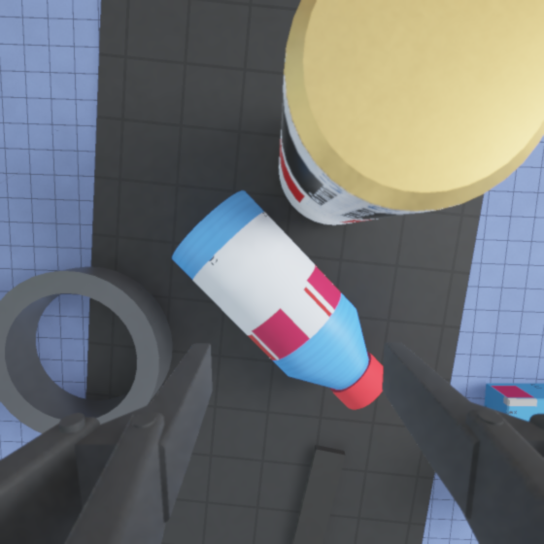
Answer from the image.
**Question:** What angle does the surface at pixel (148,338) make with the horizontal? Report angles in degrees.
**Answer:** 0

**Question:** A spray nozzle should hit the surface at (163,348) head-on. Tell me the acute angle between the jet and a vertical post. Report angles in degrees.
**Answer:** 90

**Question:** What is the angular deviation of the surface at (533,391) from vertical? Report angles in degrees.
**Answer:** 0

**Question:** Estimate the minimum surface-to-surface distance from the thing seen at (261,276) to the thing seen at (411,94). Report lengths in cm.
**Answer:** 1.5

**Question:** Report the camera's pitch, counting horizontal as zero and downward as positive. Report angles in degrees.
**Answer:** 83

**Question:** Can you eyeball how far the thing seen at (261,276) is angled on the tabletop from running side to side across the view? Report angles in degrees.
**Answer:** 46

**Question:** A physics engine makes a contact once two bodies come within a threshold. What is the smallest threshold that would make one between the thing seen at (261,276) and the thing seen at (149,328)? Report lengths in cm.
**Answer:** 3.4

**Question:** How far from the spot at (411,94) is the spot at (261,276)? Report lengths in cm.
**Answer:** 9.4

